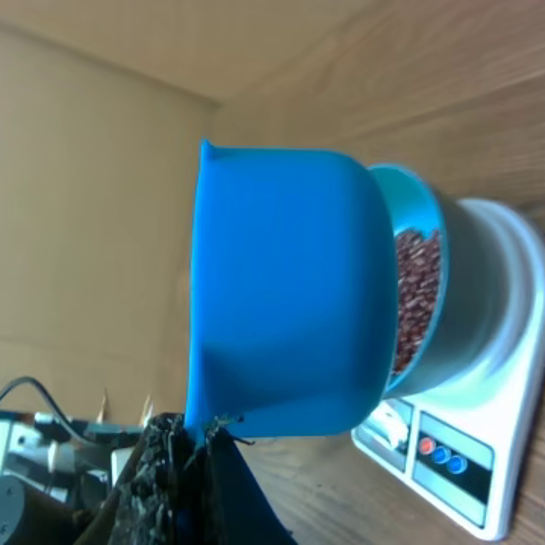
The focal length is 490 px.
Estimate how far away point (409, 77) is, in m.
0.500
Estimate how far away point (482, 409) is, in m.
0.320
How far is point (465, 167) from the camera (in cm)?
40.6
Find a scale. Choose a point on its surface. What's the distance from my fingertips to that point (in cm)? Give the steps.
Where the fingertips would meet: pixel (199, 450), depth ~ 9.5 cm
Scale: pixel (444, 436), depth ~ 34.6 cm
Forward = object depth - fingertip depth = 34.6 - 9.5 = 25.1 cm
Right of the fingertips ~ 17.3 cm
Down from the fingertips ~ 8.4 cm
Total distance = sqrt(forward**2 + right**2 + down**2) = sqrt(25.1**2 + 17.3**2 + 8.4**2) = 31.6 cm
